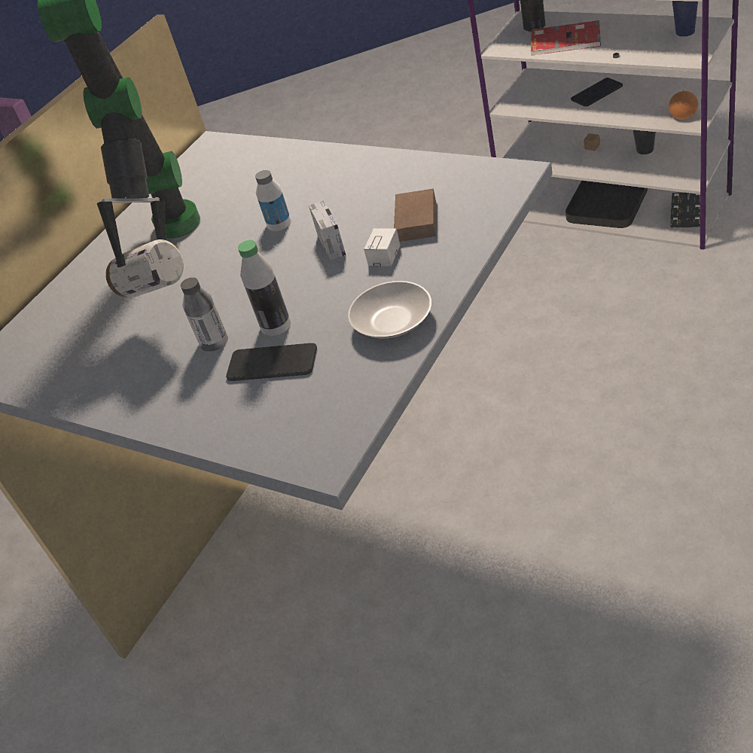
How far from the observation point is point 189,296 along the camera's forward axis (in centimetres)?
165.8

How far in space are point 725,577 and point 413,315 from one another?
1061mm

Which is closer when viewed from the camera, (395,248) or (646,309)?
(395,248)

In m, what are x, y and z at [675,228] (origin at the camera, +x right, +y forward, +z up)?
(0.928, 3.143, 0.459)

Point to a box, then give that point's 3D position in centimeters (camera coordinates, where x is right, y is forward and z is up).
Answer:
(382, 247), at (1.0, 177.3, 22.6)

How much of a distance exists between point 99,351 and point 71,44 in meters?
0.516

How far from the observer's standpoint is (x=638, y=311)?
9.584 feet

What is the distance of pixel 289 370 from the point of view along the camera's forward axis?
1.635m

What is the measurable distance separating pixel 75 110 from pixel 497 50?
1452 mm

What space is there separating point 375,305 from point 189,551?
1.129 m

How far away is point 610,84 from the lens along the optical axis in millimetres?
3072

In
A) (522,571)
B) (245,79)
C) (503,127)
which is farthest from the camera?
(245,79)

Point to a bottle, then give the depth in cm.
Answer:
(263,291), 165.5 cm

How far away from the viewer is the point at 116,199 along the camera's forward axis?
5.570 ft

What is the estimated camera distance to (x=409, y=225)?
1821mm

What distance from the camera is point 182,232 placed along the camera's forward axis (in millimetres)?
1997

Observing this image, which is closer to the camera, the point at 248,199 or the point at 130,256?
the point at 130,256

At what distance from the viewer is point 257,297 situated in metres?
1.664

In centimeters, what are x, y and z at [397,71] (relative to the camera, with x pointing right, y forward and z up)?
(8.8, 430.1, 129.2)
